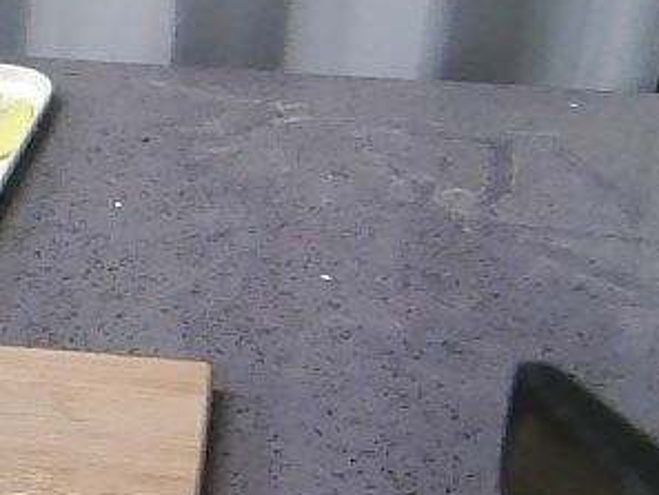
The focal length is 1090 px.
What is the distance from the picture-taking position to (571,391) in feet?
0.365

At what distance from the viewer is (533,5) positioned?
0.741 m

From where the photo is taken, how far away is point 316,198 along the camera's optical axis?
0.579 m

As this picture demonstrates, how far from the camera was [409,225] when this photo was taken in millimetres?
562

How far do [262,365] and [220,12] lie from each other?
13.82 inches

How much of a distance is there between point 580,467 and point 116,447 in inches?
11.73

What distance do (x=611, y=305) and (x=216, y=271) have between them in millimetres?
179

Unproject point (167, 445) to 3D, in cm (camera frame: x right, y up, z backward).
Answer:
(-5.6, -6.8, -38.0)

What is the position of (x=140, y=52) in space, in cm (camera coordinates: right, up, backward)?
(-13.0, 13.5, -74.3)

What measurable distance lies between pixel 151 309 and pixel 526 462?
37.8cm

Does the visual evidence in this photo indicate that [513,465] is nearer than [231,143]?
Yes

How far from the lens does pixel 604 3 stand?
73.0 centimetres

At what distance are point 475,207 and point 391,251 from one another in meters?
0.069

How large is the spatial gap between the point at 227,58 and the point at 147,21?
61 millimetres

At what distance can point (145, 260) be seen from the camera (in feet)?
1.672

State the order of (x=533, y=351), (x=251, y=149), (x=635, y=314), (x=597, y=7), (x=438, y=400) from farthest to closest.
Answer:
(x=597, y=7)
(x=251, y=149)
(x=635, y=314)
(x=533, y=351)
(x=438, y=400)

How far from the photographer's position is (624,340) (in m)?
0.492

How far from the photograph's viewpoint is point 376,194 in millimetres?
587

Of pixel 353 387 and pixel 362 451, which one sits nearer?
pixel 362 451

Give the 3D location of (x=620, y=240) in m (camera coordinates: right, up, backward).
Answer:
(0.143, 0.004, -0.567)

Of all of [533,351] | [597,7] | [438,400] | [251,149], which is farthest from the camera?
[597,7]

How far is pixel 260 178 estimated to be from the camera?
591 mm
